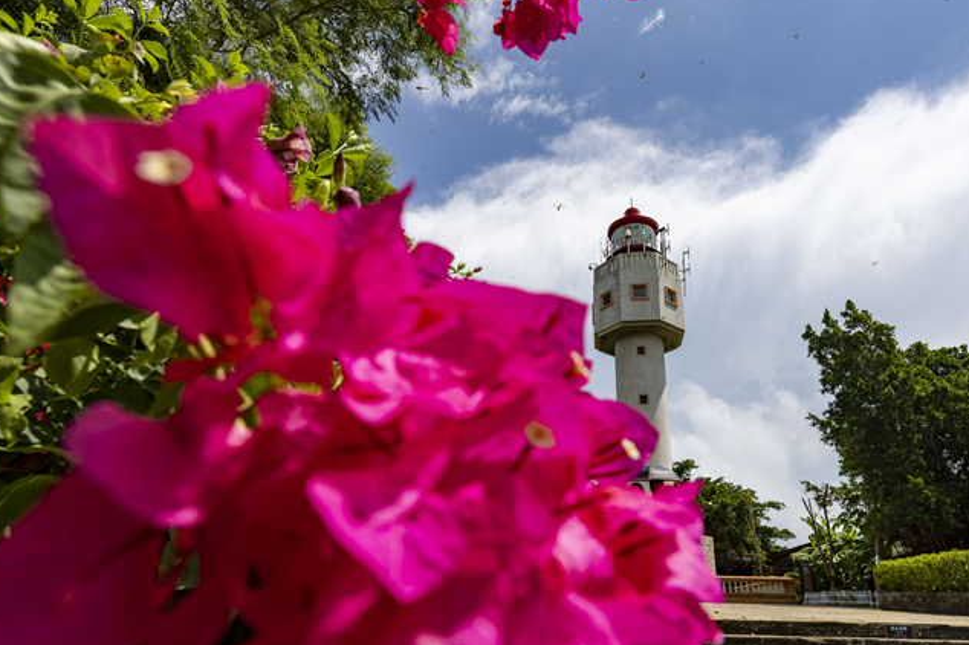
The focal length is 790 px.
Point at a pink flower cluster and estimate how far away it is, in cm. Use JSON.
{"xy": [349, 502], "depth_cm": 20.7}
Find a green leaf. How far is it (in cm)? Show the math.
Location: (22, 168)
Edge pixels: (12, 333), (83, 92)
Apparent size = sqrt((83 - 12)^2 + (333 - 92)^2) = 251 px
Real size: about 7.8 cm
Depth = focal length * real size / apparent size = 790 * 7.8 / 251 = 24.5 cm
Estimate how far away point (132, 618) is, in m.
0.216
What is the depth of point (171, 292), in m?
0.216
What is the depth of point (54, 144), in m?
0.205
